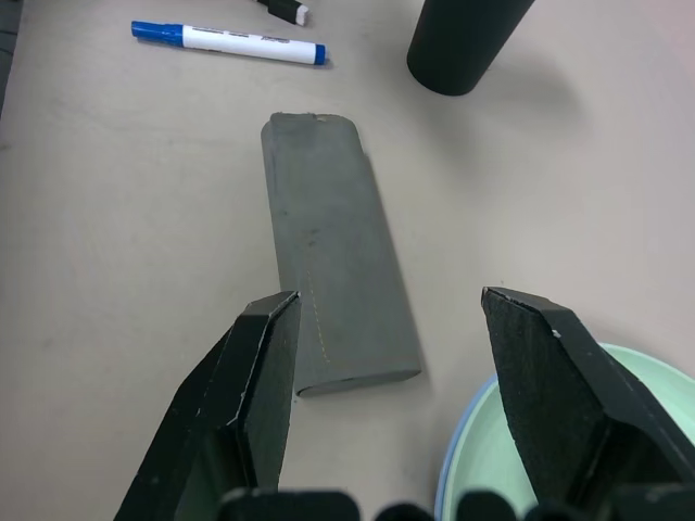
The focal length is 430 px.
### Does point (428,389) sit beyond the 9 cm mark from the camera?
yes

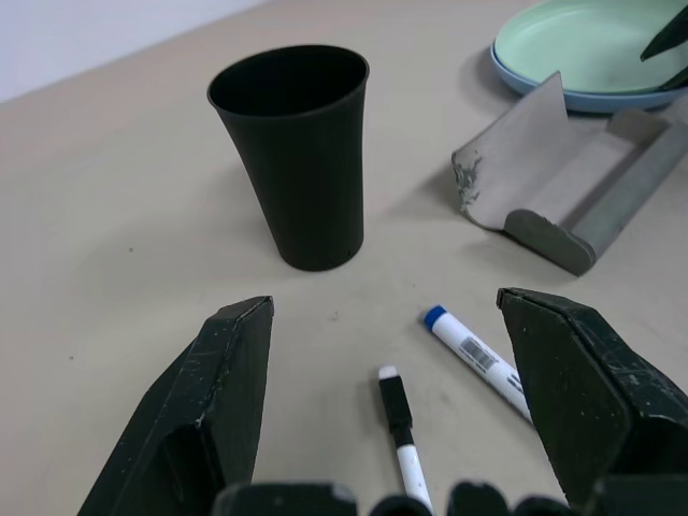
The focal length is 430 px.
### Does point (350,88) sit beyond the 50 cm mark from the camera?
no

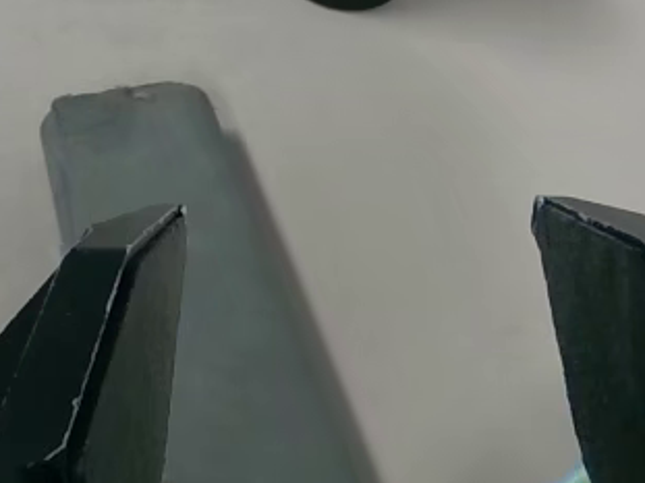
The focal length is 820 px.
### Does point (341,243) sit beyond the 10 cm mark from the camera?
yes

